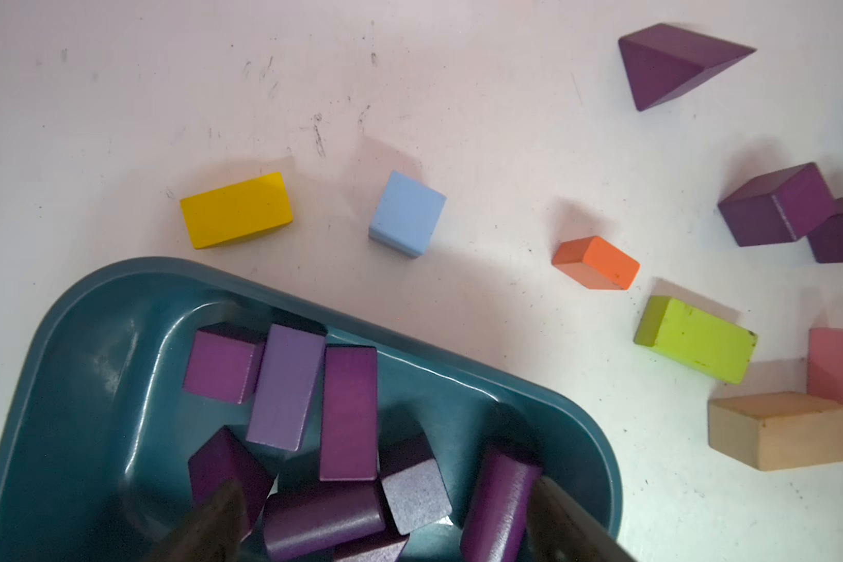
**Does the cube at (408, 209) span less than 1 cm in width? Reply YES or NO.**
NO

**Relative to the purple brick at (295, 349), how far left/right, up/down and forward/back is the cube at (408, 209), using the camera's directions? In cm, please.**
right: 5.8, up: 6.5, back: 1.1

